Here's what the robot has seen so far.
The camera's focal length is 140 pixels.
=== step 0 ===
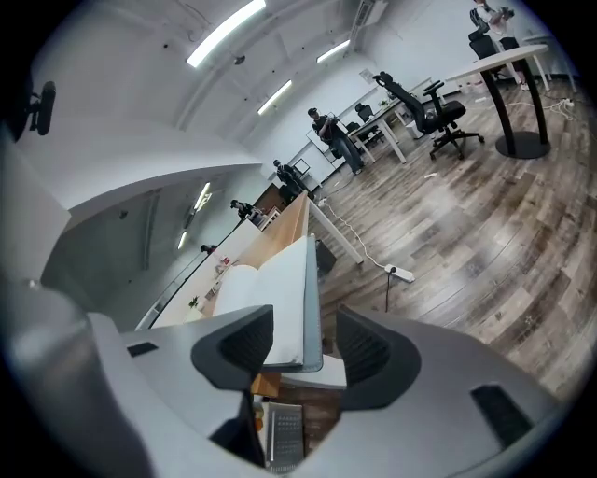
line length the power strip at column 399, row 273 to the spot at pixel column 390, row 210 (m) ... 0.76
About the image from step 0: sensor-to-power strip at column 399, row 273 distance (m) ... 0.77
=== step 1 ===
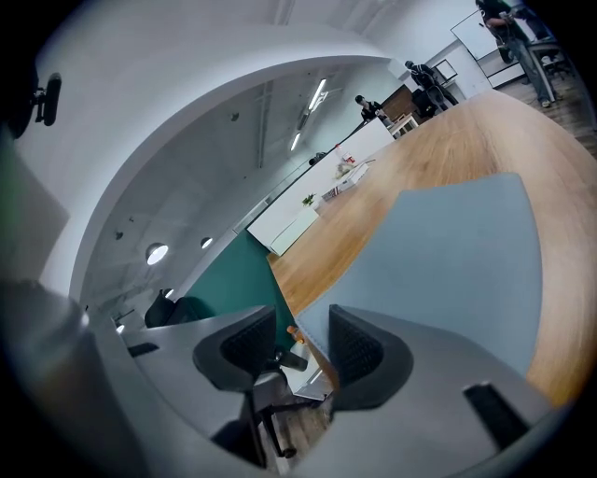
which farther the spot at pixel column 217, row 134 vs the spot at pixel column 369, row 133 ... spot at pixel column 217, row 134
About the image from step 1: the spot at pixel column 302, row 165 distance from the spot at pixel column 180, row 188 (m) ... 4.27
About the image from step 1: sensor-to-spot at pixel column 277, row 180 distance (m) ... 5.05
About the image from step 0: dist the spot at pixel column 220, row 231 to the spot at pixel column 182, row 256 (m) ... 1.78
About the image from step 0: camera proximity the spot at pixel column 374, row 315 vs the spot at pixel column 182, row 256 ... spot at pixel column 374, row 315
